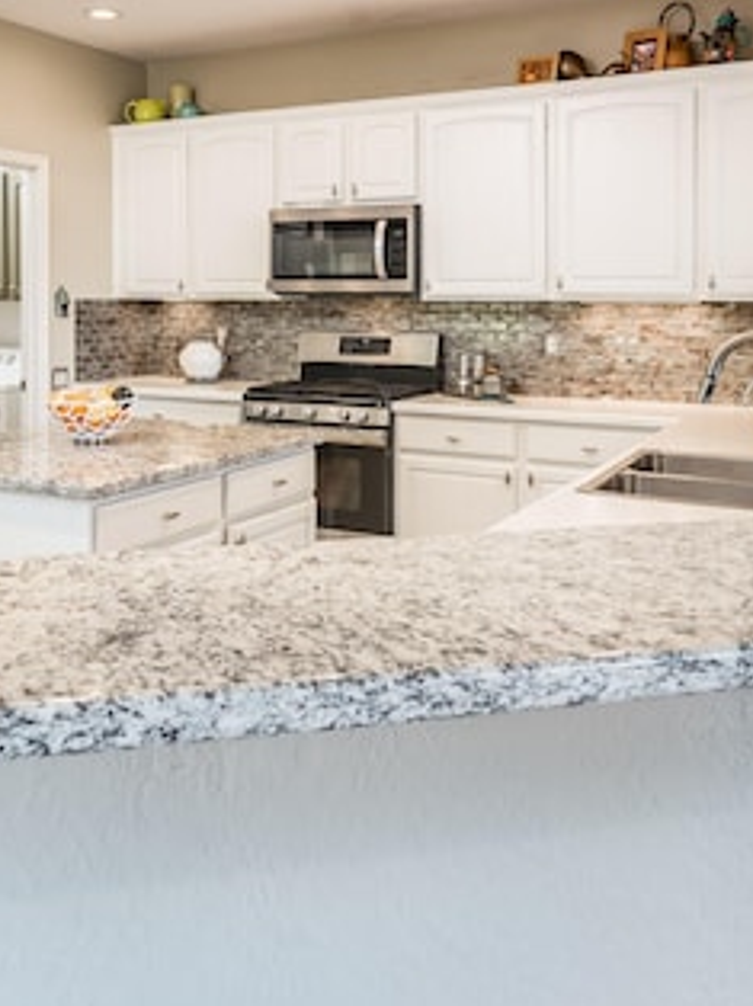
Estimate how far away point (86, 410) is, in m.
3.393
